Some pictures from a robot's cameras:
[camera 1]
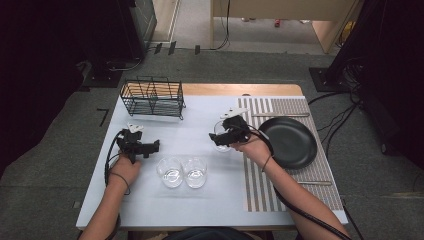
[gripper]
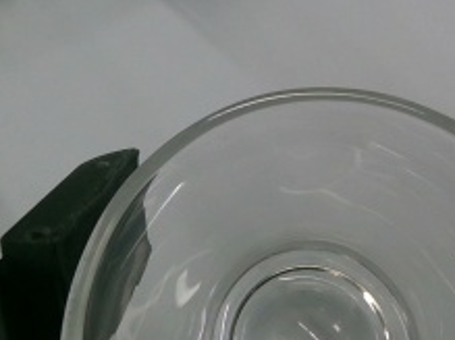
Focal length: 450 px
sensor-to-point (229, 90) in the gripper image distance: 20 cm
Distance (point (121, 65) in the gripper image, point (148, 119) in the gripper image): 3 cm
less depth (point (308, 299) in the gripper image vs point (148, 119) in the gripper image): Point (308, 299) in the gripper image
